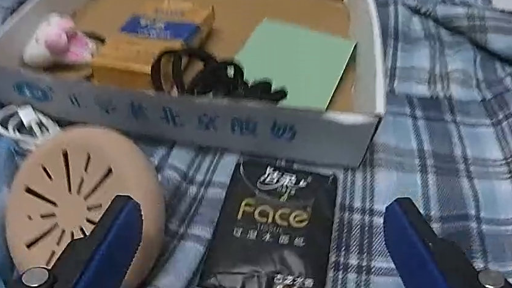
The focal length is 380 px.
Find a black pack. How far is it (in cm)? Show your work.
Pixel: (270, 237)
Endpoints: (214, 228), (330, 248)
Apparent size = √((330 - 214)² + (248 - 228)²) = 118 px
True size ≈ 4.6 cm
Depth = focal length · true size / apparent size = 380 · 4.6 / 118 = 14.8 cm
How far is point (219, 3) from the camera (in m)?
0.306
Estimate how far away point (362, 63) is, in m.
0.226
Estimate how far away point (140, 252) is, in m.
0.130
